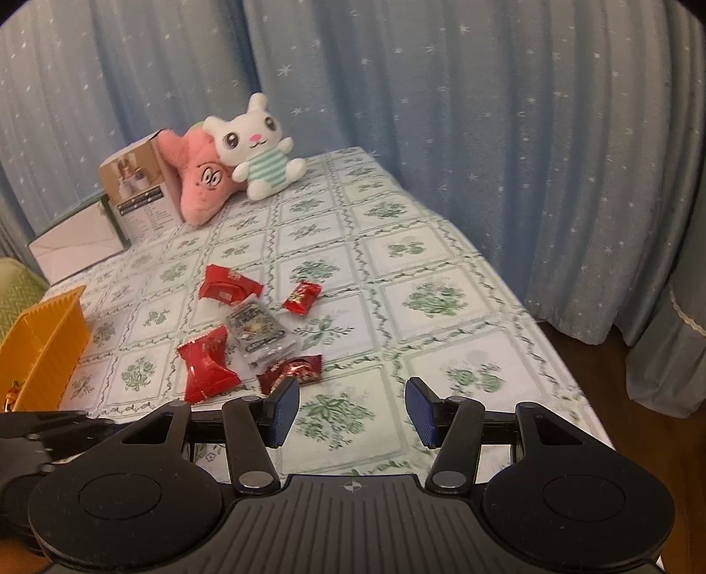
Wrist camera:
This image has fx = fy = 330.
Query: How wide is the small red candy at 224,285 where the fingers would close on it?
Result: A gripper closing on the small red candy at 224,285 needs an opening of about 1.4 inches.
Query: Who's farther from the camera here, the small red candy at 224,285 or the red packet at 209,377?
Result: Between the small red candy at 224,285 and the red packet at 209,377, the one lying at greater depth is the small red candy.
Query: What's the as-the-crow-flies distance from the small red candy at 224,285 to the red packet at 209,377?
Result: The real-world distance between the small red candy at 224,285 and the red packet at 209,377 is approximately 4.5 inches.
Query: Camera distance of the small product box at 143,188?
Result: Measured from the camera, the small product box at 143,188 is 19.8 inches away.
